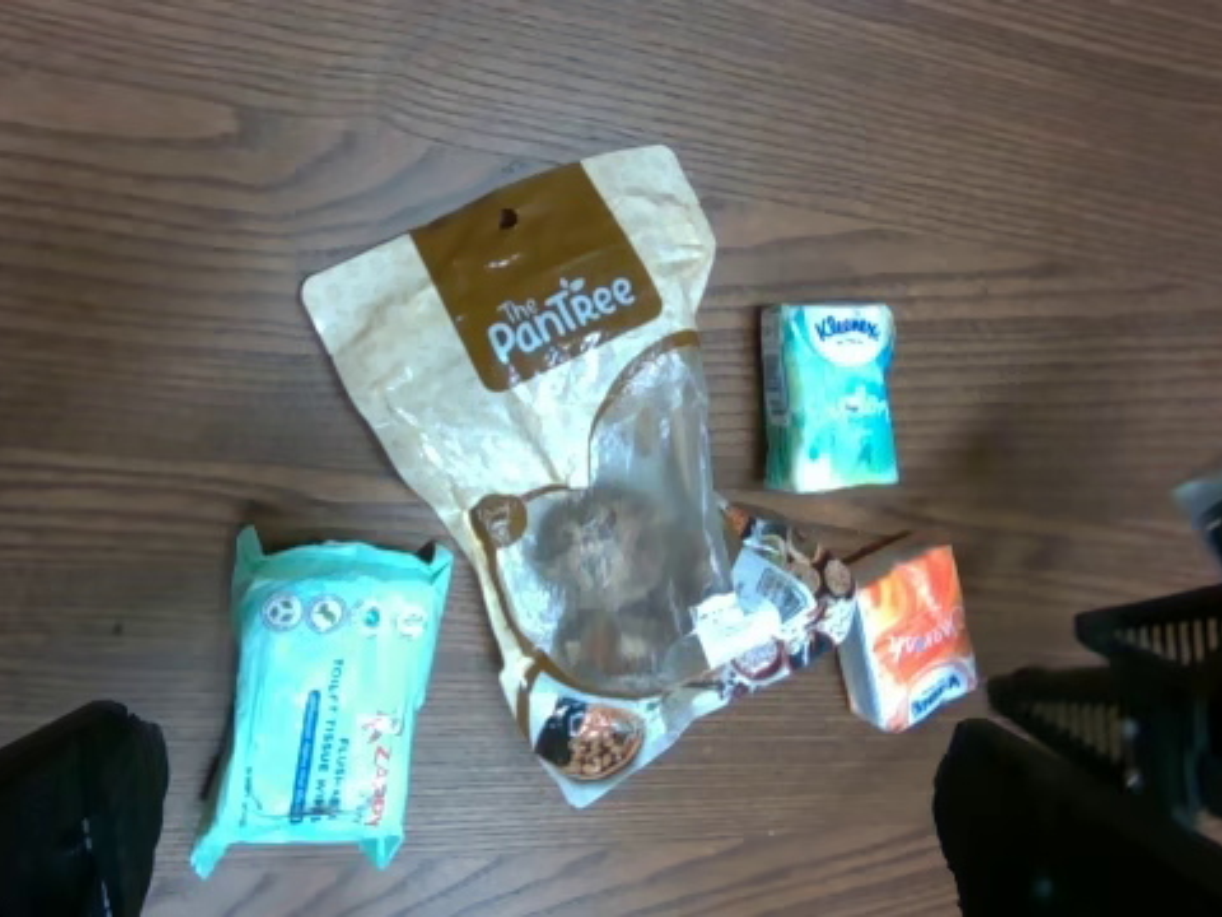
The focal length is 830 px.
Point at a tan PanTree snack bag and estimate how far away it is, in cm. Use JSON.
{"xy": [507, 332], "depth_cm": 28.5}
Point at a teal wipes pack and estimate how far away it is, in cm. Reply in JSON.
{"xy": [339, 602], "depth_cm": 29.4}
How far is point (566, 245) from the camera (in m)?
0.289
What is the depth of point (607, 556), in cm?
31.3
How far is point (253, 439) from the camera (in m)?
0.297
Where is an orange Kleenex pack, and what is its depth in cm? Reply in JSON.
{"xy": [905, 650], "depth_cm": 35.5}
